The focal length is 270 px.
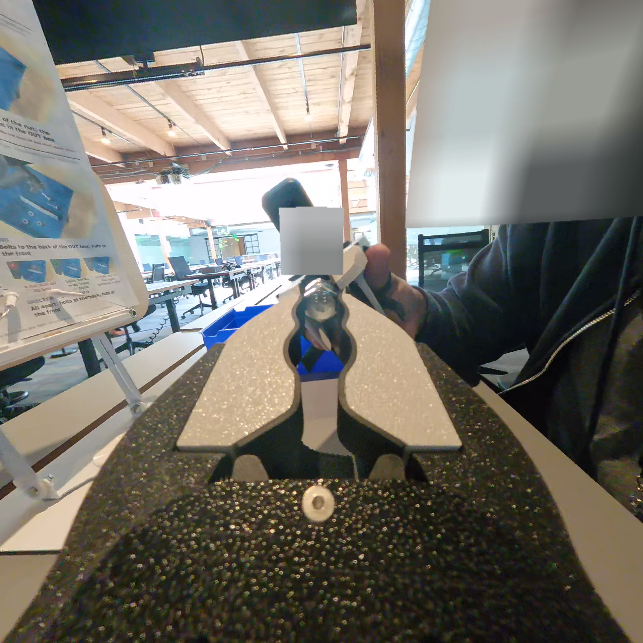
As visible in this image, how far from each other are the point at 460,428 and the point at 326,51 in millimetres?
3927

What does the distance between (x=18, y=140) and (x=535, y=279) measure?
628mm

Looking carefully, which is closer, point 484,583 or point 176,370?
point 484,583

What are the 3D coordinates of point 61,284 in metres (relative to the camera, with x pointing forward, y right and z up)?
(0.312, -0.301, 0.042)

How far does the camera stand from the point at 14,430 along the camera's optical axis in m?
0.405

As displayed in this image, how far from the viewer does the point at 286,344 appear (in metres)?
0.093

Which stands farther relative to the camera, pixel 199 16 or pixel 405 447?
pixel 199 16

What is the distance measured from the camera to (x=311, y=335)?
0.686 ft

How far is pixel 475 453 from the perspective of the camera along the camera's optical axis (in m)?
0.061

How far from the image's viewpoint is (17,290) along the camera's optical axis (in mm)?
270

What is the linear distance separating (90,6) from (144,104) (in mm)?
3072

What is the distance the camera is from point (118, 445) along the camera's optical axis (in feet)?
0.204

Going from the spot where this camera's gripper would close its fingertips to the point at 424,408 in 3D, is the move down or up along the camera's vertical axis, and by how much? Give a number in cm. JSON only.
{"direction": "down", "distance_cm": 3.4}

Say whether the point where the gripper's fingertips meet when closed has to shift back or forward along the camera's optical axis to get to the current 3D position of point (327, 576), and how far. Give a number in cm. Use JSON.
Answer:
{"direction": "back", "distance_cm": 10.2}

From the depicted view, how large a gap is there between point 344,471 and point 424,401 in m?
0.240

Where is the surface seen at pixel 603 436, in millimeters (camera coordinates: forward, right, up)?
(265, 277, -113)

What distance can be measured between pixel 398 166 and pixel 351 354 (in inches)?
79.59

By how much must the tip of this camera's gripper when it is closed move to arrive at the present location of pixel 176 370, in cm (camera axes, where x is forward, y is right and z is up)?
(43.5, -30.9, -11.7)

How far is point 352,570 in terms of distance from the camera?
0.041 m

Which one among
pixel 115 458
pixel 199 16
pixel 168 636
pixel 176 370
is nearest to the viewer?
pixel 168 636

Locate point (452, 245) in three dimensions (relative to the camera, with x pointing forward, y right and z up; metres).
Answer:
(1.714, 0.831, 0.484)

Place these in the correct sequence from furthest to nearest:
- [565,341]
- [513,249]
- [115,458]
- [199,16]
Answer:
[199,16] > [513,249] > [565,341] > [115,458]

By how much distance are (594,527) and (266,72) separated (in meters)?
5.128

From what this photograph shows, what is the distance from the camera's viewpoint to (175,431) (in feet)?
0.214

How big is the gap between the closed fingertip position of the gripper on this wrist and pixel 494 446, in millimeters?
99

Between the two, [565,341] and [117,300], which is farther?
[117,300]

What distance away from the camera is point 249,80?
386.2cm
